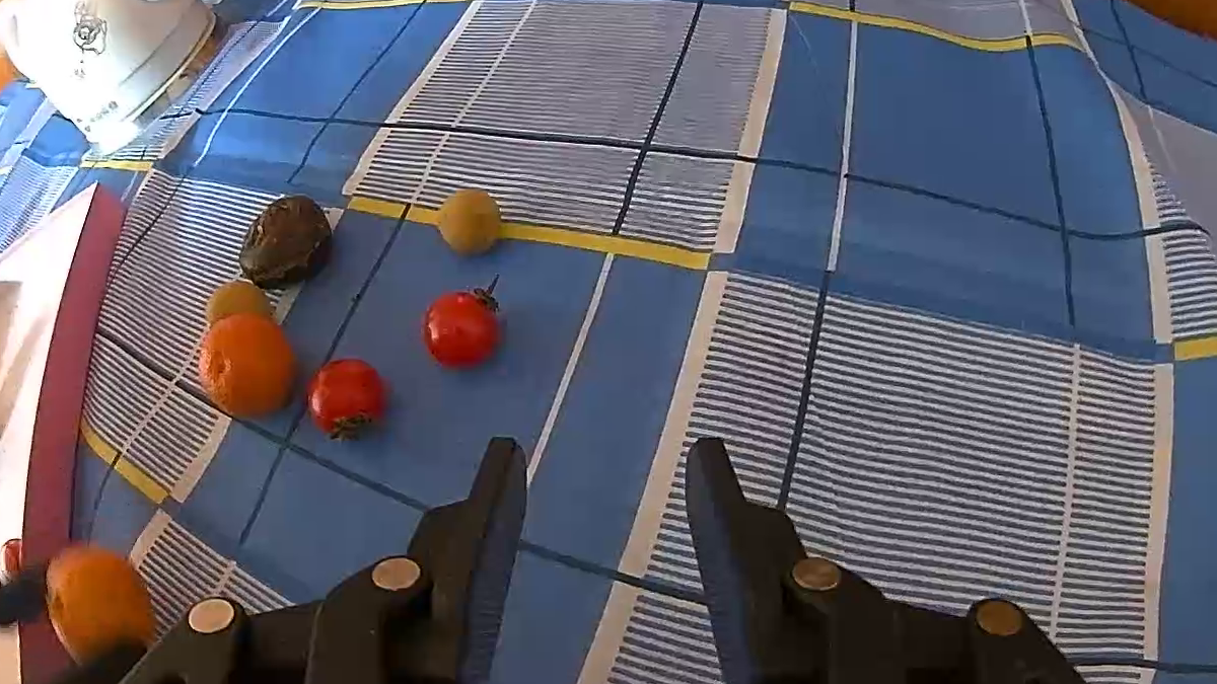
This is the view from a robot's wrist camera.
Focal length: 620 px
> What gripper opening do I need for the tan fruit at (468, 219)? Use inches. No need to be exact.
1
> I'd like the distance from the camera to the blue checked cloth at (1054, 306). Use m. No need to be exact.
0.18
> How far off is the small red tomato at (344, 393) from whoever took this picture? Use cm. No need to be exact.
19
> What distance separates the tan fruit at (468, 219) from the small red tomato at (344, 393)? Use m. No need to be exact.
0.08
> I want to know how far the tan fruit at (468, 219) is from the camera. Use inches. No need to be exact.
9
